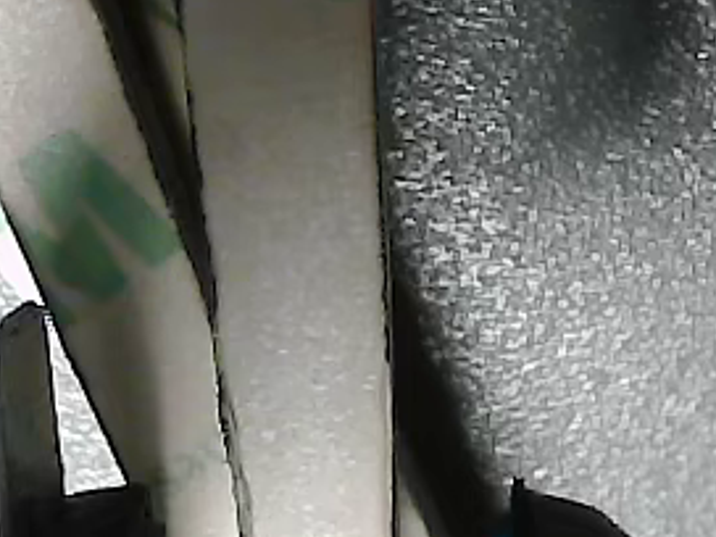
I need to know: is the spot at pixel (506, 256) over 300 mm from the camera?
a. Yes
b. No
b
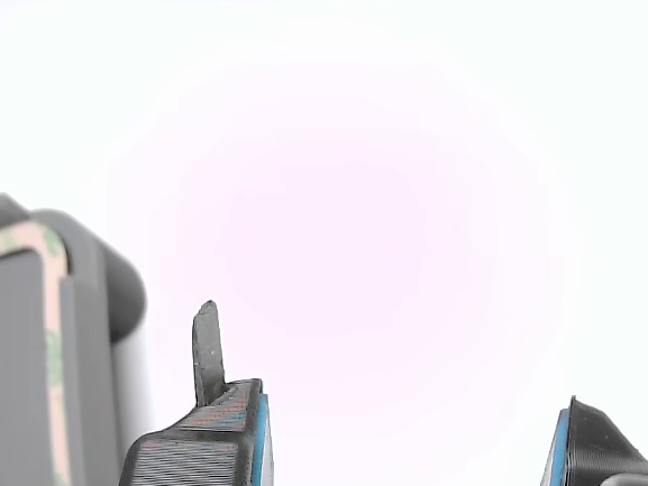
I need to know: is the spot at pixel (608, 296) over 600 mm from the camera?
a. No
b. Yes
a
